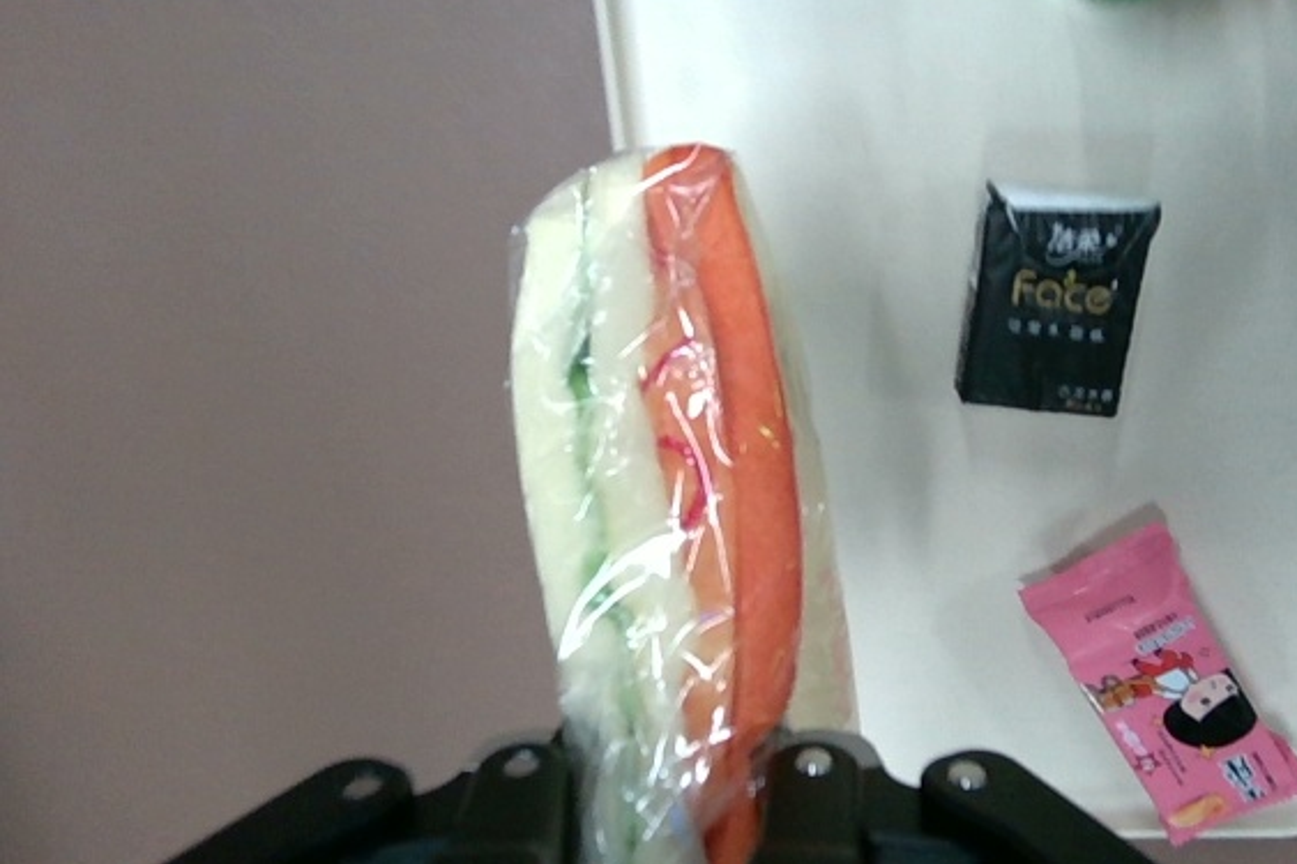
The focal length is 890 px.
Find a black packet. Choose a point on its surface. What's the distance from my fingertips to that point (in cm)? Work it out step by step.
Where the fingertips would meet: at (691, 686), depth ≈ 15.5 cm
Black packet: at (1063, 254), depth ≈ 28.2 cm
Forward = object depth - fingertip depth = 28.2 - 15.5 = 12.7 cm
Right of the fingertips ≈ 11.0 cm
Down from the fingertips ≈ -9.4 cm
Total distance = sqrt(forward^2 + right^2 + down^2) = sqrt(12.7^2 + 11.0^2 + (-9.4)^2) = 19.3 cm
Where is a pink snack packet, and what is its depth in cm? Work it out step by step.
Position in the image: (1129, 627)
Edge pixels: (1090, 557), (1240, 814)
Size in the image = sqrt((1240 - 1090)^2 + (814 - 557)^2) = 298 px
Physical size ≈ 10.8 cm
Distance = focal length * physical size / size in the image = 890 * 10.8 / 298 = 32.3 cm
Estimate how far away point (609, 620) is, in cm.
13.9
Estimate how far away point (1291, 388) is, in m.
0.31
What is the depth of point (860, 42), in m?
0.30
